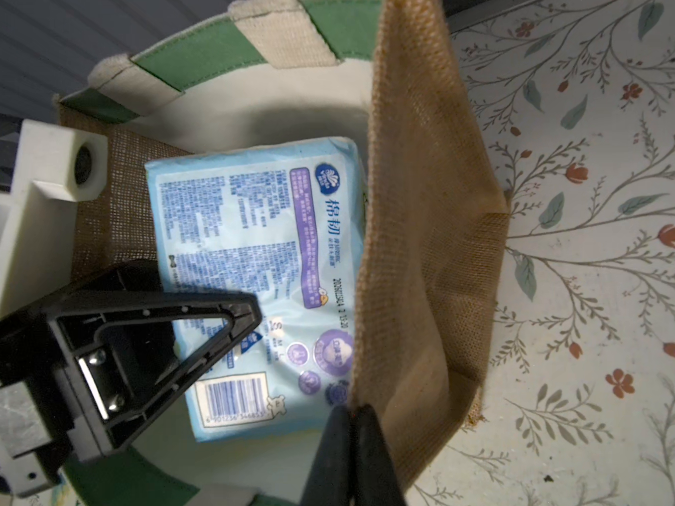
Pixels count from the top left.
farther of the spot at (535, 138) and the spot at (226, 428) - The spot at (535, 138)
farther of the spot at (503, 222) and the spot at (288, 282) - The spot at (503, 222)
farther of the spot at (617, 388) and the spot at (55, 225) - The spot at (617, 388)
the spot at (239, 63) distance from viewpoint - 16.9 cm
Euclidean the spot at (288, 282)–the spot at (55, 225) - 11.3 cm
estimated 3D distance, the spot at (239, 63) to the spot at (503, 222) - 22.3 cm
